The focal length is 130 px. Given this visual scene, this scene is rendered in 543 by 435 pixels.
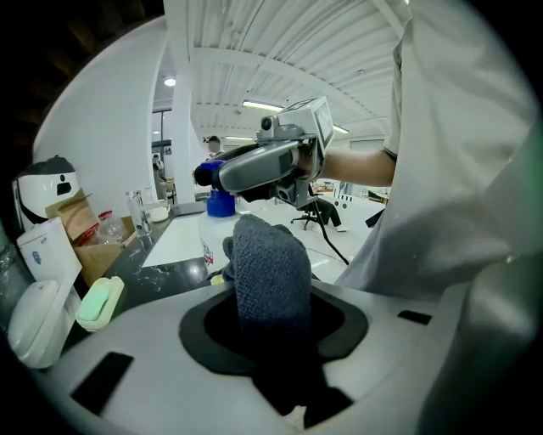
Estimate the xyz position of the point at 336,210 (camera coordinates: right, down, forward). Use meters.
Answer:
(1.229, -0.117, 2.266)

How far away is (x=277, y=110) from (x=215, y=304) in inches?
131.31

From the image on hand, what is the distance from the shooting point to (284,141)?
137 mm

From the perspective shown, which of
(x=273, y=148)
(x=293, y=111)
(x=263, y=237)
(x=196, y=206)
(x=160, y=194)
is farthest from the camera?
(x=160, y=194)

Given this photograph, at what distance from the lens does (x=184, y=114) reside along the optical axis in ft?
4.123

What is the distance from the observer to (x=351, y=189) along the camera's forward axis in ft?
13.870

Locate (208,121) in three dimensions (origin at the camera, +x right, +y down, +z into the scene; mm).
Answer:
(-1971, -2988, 3225)

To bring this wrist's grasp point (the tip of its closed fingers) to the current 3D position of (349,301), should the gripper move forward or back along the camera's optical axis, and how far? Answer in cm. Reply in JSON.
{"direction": "back", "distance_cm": 4.7}

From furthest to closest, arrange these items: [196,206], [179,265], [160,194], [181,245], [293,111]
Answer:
1. [160,194]
2. [196,206]
3. [181,245]
4. [179,265]
5. [293,111]

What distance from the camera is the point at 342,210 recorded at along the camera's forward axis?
2253 mm

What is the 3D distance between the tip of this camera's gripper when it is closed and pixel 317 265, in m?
1.617

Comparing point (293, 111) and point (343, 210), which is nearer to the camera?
point (293, 111)

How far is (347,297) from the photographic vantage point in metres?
0.066

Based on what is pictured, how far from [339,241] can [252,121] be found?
13.873 ft

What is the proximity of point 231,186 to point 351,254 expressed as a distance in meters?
1.993

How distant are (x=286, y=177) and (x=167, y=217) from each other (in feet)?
2.122

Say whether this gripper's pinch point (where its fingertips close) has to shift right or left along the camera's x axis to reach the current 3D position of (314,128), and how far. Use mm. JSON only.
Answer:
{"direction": "right", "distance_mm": 44}

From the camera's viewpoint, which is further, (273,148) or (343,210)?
(343,210)

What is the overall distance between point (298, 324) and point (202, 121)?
16.033 ft

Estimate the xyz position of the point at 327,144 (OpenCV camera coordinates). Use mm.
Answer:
(80, -104, 161)

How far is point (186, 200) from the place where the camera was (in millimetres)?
1637

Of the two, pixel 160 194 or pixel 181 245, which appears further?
pixel 160 194

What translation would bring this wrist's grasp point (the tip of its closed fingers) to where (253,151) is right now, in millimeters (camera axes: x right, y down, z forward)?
(-25, -113, 0)

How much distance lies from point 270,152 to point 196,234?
41.9 cm

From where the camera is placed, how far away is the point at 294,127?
142 millimetres

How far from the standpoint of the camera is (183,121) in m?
1.290

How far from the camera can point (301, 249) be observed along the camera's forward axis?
0.266ft
